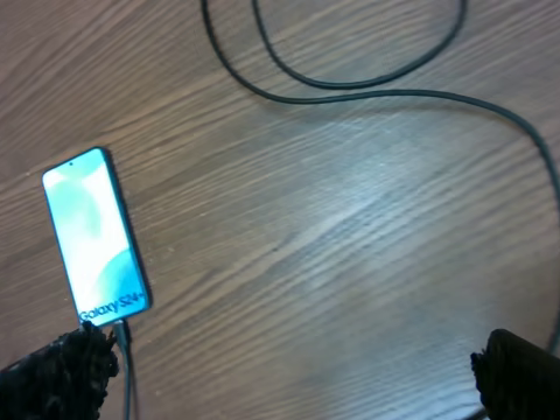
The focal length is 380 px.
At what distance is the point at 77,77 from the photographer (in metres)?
0.38

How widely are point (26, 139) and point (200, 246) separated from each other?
222 millimetres

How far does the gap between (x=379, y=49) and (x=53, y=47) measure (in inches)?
12.80

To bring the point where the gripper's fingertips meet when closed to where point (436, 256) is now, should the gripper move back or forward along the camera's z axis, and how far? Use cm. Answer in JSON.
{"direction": "forward", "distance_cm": 18.6}

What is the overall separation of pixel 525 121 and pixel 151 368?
0.37 metres

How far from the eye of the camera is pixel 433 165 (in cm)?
28.6

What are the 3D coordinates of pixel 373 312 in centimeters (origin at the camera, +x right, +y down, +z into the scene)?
(7.4, 8.0, 29.1)

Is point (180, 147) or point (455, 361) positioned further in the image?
point (180, 147)

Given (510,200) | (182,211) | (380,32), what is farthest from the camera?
(182,211)

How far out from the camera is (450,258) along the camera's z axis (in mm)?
278

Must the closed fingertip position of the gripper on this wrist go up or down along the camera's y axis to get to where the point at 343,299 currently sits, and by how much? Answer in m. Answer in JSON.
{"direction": "down", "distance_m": 0.036}

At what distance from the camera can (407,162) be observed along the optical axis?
291 mm

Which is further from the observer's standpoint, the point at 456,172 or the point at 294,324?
the point at 294,324

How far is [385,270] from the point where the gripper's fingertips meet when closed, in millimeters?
211

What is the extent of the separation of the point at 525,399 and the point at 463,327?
0.22 m

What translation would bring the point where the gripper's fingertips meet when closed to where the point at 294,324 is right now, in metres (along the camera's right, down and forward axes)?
(0.007, 0.059, 0.213)

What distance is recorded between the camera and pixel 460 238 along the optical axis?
27.7 centimetres

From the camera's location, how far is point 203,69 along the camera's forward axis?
344mm

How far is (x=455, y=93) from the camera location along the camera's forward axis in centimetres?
28.2

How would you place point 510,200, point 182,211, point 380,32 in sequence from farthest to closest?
point 182,211 → point 380,32 → point 510,200

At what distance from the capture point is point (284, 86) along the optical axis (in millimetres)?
322

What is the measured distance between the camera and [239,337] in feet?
1.05

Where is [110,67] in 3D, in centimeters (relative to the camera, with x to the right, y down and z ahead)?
(-16.3, -13.8, 37.2)

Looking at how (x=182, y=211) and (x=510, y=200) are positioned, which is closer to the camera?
(x=510, y=200)

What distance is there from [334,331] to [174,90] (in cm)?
25.4

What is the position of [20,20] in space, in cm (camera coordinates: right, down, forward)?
(-27.0, -19.8, 40.8)

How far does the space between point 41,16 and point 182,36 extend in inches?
6.59
